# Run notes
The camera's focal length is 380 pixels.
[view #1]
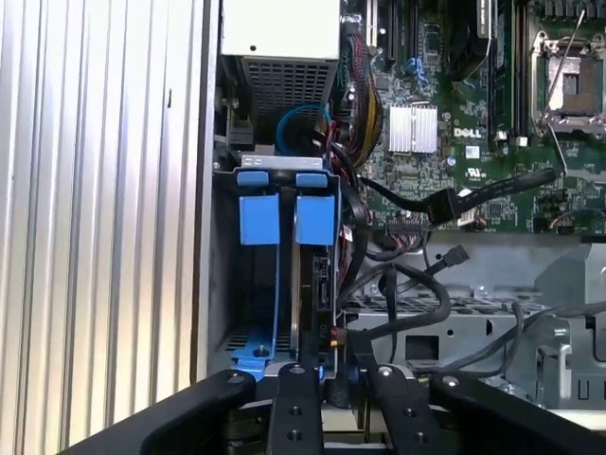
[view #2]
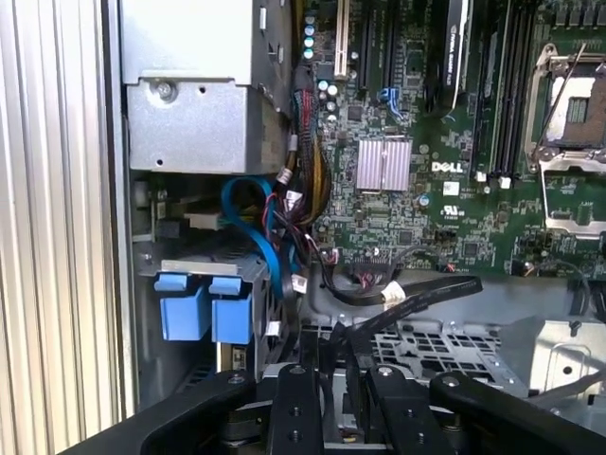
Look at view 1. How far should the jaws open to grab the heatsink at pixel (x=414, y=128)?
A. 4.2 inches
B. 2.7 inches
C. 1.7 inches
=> C
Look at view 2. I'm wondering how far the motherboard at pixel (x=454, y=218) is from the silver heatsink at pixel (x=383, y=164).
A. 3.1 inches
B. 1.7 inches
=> A
